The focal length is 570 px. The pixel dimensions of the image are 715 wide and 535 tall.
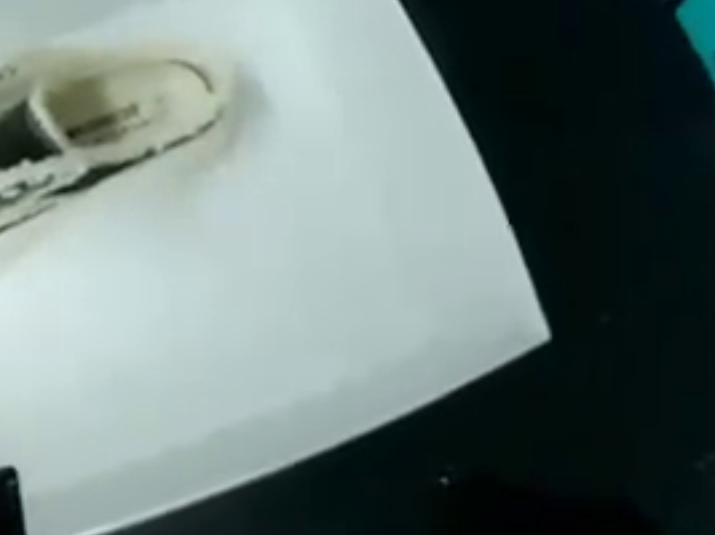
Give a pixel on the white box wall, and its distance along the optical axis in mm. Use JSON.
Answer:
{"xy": [236, 351], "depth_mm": 334}

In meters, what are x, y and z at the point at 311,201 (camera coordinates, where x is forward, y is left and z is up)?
(0.357, 0.028, 0.041)

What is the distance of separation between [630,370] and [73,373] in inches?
15.88

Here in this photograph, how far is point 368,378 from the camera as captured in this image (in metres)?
0.349

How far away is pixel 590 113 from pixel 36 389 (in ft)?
1.506

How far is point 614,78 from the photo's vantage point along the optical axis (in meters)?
0.446

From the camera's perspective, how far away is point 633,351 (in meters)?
0.412

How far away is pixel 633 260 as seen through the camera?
0.422 m

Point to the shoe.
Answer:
(44,156)

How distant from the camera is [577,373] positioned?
39.5 centimetres

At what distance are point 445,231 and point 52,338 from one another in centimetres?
23.8

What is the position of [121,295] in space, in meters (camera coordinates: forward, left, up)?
(0.321, 0.141, -0.017)

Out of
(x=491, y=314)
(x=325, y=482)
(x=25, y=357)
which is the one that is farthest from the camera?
(x=325, y=482)

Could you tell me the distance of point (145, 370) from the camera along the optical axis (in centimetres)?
31.9

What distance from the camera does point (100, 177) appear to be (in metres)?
0.281

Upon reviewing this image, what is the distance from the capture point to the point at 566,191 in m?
0.413

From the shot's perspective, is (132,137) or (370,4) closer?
(370,4)

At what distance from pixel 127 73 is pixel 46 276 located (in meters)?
0.135

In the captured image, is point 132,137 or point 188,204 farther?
point 188,204
